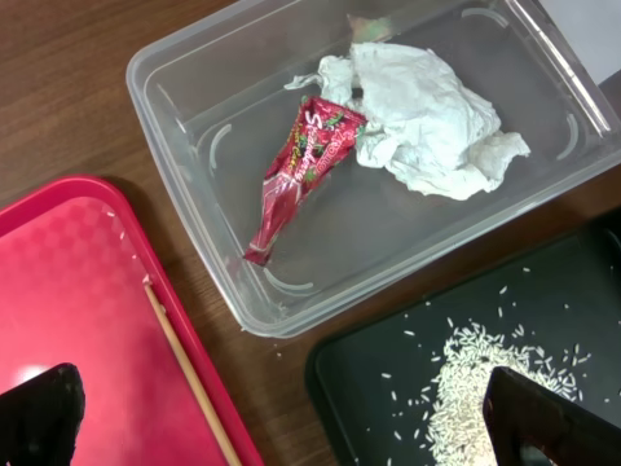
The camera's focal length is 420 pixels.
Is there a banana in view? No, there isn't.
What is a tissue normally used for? Wiping or cleaning up.
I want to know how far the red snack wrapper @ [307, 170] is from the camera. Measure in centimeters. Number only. 31.6
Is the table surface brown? Yes, it's brown.
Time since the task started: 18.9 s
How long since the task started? It has been 18.9 s since the task started.
